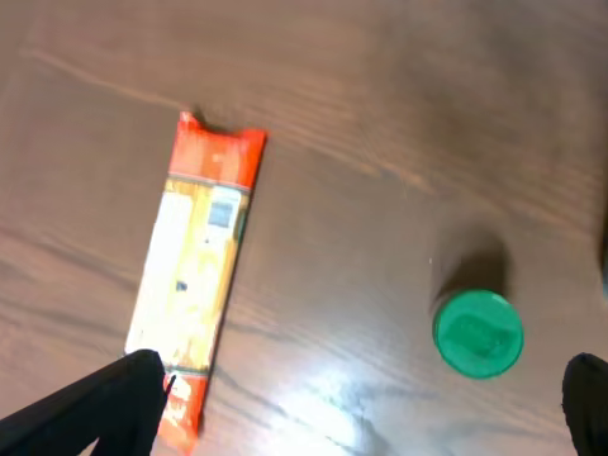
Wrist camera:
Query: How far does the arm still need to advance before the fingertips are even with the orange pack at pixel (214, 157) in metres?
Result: About 0.33 metres.
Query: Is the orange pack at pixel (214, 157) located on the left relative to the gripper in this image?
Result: Yep.
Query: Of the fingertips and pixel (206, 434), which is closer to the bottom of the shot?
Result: Pixel (206, 434).
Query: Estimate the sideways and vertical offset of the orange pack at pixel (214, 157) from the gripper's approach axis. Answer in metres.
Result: Left by 0.15 metres / down by 0.04 metres.
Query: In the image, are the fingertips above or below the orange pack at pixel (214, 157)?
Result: Below.
